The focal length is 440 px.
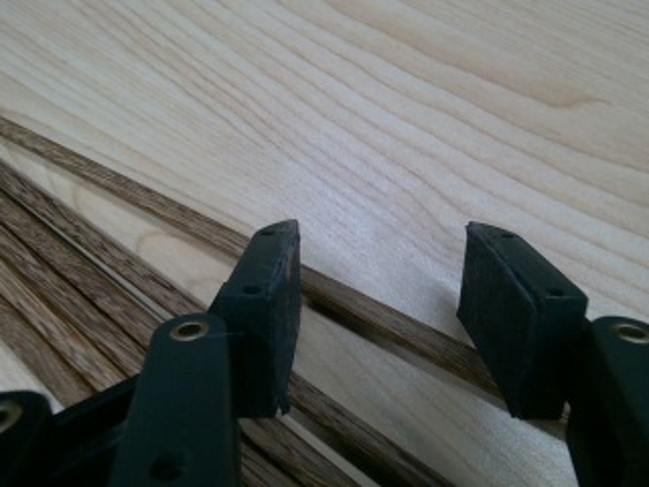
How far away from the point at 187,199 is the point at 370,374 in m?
0.07

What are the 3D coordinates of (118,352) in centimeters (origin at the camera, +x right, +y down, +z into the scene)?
(-4.9, 2.6, 10.7)

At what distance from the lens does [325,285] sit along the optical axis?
4.55 inches

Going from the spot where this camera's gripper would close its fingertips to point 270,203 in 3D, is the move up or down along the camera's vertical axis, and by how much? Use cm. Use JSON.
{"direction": "up", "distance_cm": 1.8}

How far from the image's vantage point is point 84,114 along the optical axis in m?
0.15

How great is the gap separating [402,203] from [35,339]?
0.10 metres

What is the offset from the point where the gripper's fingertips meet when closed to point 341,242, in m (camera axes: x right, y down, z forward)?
(-0.010, -0.007, 0.010)

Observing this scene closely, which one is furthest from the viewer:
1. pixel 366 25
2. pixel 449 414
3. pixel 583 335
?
pixel 366 25

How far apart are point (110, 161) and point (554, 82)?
148mm

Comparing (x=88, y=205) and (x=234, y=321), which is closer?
(x=234, y=321)

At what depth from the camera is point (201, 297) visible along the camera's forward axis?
116mm

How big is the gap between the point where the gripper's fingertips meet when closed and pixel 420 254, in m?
0.01

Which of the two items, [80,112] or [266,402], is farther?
[80,112]

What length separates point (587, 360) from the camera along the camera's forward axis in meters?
0.06

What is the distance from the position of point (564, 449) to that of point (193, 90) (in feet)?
0.49

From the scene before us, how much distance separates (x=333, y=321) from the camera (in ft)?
0.36

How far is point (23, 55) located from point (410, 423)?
181 mm

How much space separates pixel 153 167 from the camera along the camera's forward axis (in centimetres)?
13.7

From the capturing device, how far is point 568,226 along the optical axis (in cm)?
12.0

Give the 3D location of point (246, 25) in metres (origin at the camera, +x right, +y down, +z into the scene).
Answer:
(-0.029, -0.082, 0.167)

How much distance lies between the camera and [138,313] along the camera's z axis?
0.367 ft

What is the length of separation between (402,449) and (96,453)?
0.204ft

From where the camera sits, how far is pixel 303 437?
0.10 m

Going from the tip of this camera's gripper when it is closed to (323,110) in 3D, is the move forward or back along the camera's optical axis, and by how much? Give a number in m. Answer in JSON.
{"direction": "forward", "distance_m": 0.033}

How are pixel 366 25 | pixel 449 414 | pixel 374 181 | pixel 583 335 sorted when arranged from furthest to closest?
1. pixel 366 25
2. pixel 374 181
3. pixel 449 414
4. pixel 583 335

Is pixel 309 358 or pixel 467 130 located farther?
pixel 467 130

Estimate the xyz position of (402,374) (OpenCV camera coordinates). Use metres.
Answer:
(0.019, 0.031, 0.104)
